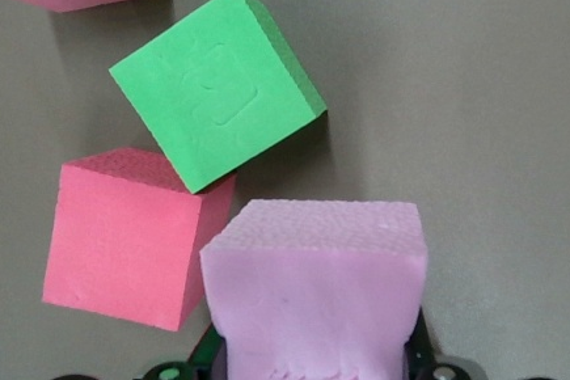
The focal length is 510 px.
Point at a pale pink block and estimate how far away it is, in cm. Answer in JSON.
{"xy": [313, 283], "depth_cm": 13.1}
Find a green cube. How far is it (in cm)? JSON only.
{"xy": [220, 89], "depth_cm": 20.0}
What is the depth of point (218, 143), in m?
0.203
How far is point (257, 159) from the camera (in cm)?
26.5
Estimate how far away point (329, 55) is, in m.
0.257
